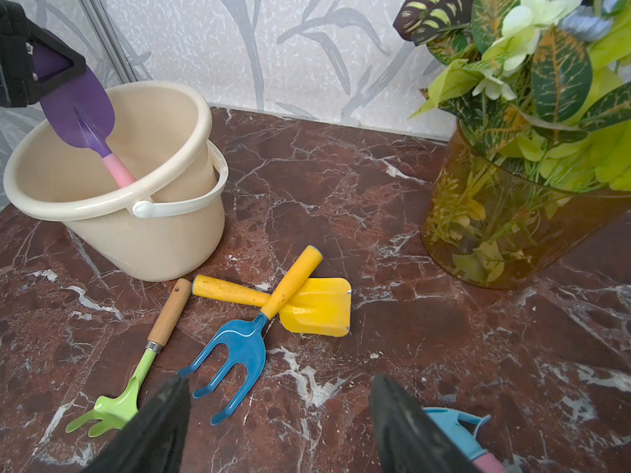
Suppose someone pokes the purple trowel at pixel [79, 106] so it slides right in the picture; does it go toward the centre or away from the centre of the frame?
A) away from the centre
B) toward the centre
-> B) toward the centre
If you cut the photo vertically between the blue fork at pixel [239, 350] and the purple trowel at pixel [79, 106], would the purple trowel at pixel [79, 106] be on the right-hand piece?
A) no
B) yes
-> A) no
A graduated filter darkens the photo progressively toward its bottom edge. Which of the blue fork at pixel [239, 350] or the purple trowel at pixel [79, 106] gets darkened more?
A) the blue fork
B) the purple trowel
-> A) the blue fork
